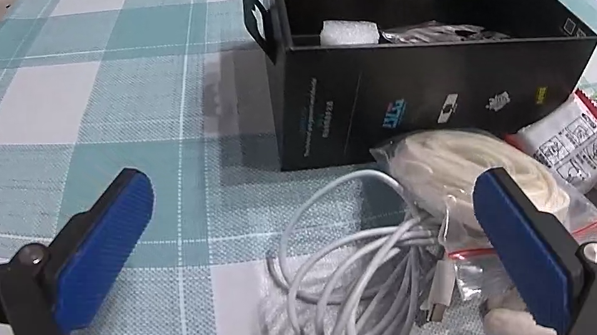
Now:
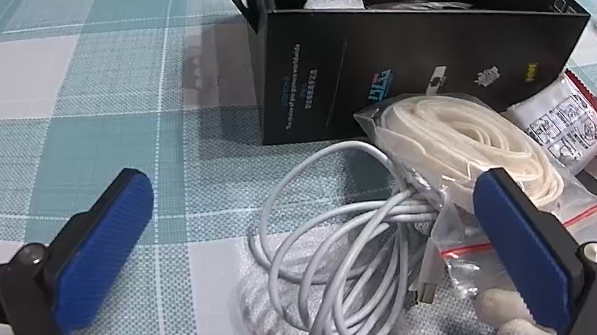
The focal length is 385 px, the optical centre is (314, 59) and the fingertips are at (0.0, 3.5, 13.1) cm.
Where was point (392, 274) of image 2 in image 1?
[404, 294]
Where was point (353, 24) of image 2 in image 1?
[368, 58]
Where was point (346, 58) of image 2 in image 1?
[361, 91]
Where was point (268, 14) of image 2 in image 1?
[285, 51]
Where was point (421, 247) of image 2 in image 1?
[432, 269]
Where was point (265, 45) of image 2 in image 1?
[283, 78]
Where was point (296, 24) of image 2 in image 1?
[312, 58]
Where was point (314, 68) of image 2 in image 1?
[330, 100]
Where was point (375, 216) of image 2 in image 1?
[389, 240]
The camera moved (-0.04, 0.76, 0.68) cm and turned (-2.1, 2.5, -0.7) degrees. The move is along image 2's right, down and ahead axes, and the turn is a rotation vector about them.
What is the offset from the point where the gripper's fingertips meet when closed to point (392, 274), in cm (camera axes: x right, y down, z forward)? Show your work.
Same point in image 1: (404, 294)
Lens distortion: too large to triangulate
Depth by eye ≈ 11.8 cm
Right of the camera ≈ 2.7 cm
Down from the camera ≈ 7.6 cm
From the fingertips = (right, down, depth) - fingertips = (2.7, 7.6, 11.8) - (0.0, 3.5, 13.1) = (2.7, 4.1, -1.3) cm
Between the fingers? no
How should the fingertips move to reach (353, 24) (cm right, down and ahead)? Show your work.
Same point in image 1: (368, 58)
Lens distortion: too large to triangulate
Depth by eye ≈ 14.1 cm
Right of the camera = (x - centre x) · depth / focal length = (353 - 314) · 14.1 / 385 = 1.4 cm
Down from the camera = (y - centre y) · depth / focal length = (24 - 59) · 14.1 / 385 = -1.3 cm
From the fingertips = (right, down, depth) - fingertips = (1.4, -1.3, 14.1) - (0.0, 3.5, 13.1) = (1.4, -4.8, 1.0) cm
Between the fingers? no
